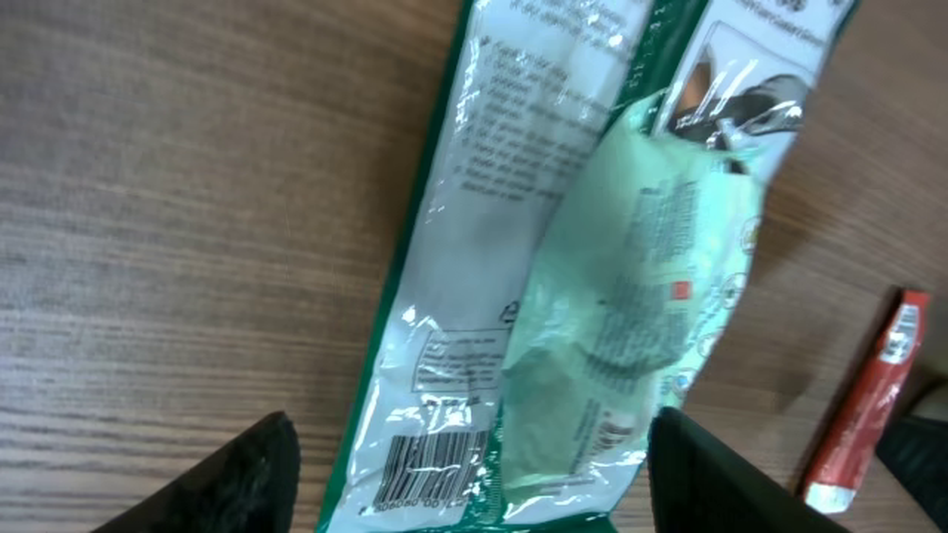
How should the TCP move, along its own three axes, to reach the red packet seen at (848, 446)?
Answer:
Right: 21.5 cm, down: 14.2 cm, forward: 13.1 cm
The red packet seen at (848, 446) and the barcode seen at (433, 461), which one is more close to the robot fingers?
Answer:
The barcode
